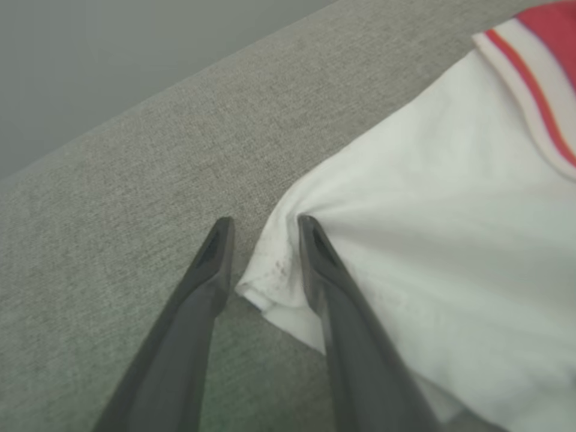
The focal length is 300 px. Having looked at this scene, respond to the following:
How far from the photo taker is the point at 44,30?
239mm

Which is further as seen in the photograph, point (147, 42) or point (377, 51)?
point (147, 42)

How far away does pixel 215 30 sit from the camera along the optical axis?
318 mm

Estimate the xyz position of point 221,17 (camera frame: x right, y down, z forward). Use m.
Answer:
(-0.074, -0.221, 0.307)

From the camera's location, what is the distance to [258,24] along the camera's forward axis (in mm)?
333

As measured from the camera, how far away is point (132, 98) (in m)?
0.346

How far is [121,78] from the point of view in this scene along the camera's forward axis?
1.042 ft

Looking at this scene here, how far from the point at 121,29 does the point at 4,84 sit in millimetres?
139

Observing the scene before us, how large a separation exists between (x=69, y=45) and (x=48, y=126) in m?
0.121

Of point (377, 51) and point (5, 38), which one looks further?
point (5, 38)

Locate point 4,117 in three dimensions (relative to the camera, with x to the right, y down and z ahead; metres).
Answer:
(-0.329, -0.115, 0.291)

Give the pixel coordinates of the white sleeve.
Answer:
(441, 210)

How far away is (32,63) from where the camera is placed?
25.8cm

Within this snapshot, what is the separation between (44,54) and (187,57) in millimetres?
149

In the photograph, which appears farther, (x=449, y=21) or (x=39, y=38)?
(x=39, y=38)

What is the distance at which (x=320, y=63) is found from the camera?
13.5cm

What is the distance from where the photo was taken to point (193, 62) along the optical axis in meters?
0.340

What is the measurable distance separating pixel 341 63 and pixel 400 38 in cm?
3.0
